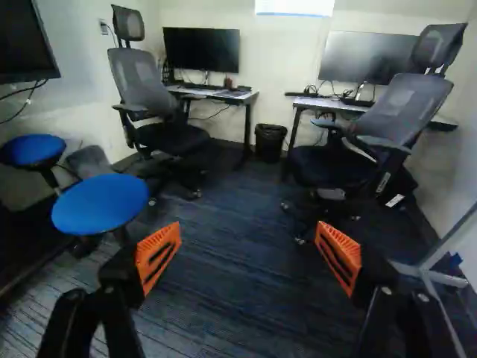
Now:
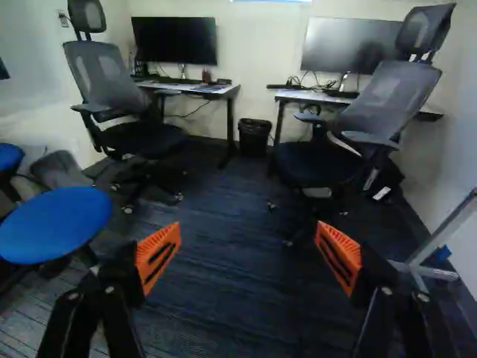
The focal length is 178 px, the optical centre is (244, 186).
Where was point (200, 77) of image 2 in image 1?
[221, 84]
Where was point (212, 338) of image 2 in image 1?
[226, 321]
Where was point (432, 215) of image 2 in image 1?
[444, 224]
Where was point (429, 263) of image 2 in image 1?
[440, 269]
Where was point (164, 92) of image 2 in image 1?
[191, 97]
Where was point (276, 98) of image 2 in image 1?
[293, 105]
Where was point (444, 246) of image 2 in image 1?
[456, 254]
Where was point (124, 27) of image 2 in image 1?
[156, 36]
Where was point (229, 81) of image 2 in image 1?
[249, 88]
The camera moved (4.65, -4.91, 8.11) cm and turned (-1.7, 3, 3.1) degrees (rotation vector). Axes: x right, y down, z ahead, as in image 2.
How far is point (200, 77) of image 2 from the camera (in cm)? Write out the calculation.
Same point in image 1: (221, 84)
Lens distortion: small
Corrected for the turn = (221, 84) rotated by (1.7, -3, -3.1) degrees = (205, 78)
Parallax in x = 205 - 200 = 5 px, too small to triangulate
Depth by eye ≈ 206.4 cm
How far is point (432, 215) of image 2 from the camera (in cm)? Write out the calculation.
Same point in image 1: (444, 224)
Lens distortion: too large to triangulate
Depth by eye ≈ 123.1 cm
